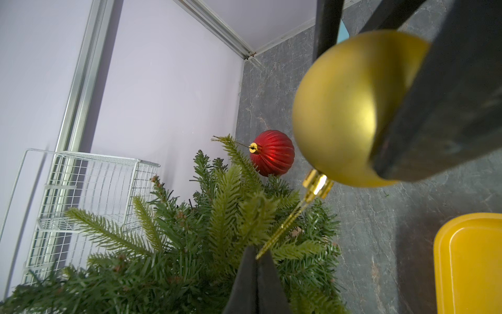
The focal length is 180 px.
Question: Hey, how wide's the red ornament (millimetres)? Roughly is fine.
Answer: About 53 mm.

